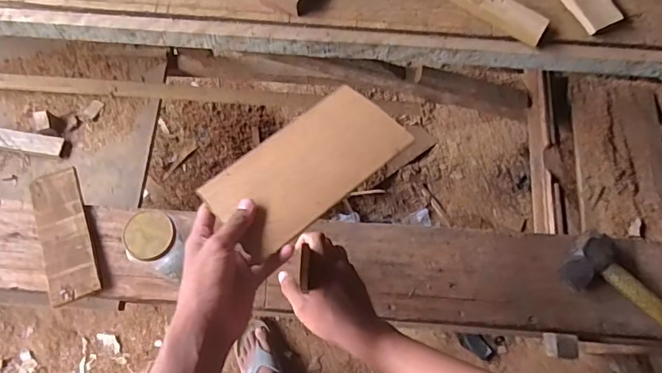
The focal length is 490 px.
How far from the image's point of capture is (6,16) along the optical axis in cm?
87.2

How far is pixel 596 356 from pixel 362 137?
113.3 centimetres

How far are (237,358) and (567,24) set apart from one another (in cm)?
108.1

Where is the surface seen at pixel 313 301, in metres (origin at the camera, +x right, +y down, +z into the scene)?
(-0.022, 0.136, 0.589)

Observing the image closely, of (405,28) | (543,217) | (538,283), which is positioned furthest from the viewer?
(543,217)

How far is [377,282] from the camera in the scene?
2.405 ft

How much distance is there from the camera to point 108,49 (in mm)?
1115

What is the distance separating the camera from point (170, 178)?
1459 mm

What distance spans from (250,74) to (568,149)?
72.1cm

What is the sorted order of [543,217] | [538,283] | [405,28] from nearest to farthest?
[538,283] → [405,28] → [543,217]

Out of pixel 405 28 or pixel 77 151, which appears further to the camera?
pixel 77 151

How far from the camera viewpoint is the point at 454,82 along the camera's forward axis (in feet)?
3.394

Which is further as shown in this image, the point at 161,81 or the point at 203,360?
the point at 161,81

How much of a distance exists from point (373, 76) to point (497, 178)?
657mm

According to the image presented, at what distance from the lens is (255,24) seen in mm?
873

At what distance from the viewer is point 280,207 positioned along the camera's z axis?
50.3 cm

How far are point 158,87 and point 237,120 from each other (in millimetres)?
433

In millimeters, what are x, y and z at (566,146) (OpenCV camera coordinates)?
(500, -86, 1091)

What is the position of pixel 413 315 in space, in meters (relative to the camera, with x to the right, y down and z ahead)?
(0.119, 0.187, 0.733)

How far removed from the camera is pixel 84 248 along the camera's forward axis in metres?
0.722

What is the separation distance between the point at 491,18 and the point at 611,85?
43.4 centimetres

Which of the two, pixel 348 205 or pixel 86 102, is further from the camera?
pixel 348 205

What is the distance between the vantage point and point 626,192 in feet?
3.423
